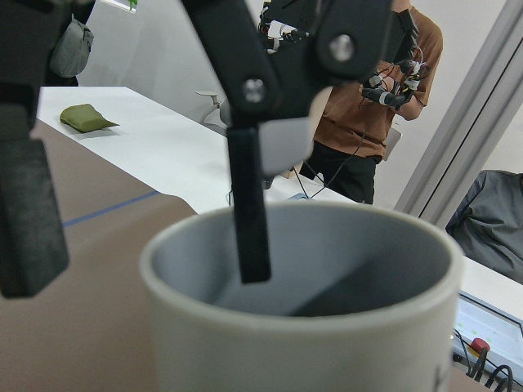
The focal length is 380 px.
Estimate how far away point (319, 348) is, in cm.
7.5
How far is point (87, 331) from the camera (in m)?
0.39
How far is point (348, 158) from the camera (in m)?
1.46
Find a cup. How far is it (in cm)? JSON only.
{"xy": [270, 345], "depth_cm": 7.6}
